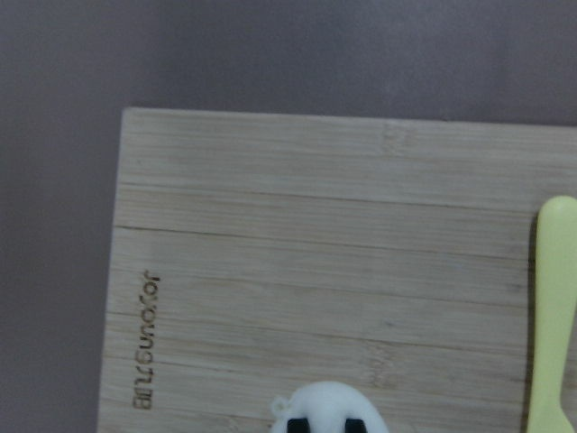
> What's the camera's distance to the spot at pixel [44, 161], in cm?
23.7
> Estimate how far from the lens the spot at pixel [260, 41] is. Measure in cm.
22.9
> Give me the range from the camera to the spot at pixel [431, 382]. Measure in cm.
20.6
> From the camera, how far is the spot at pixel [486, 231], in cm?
20.6
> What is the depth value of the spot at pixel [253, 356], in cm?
21.6
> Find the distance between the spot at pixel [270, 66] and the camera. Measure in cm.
22.7
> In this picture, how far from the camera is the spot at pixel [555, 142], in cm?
20.3
